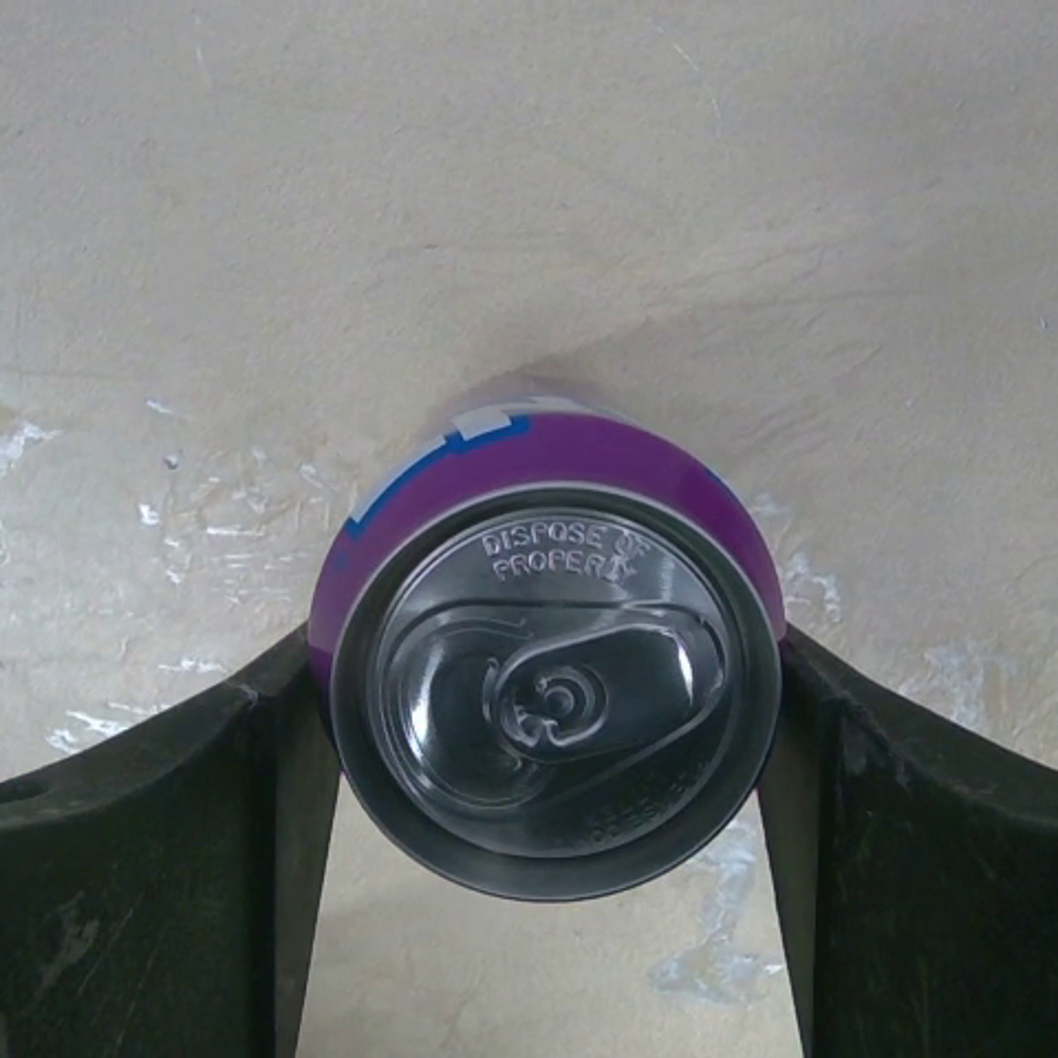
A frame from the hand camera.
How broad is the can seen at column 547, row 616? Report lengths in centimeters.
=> About 6.6 centimetres
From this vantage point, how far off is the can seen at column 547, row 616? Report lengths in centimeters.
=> About 10.9 centimetres
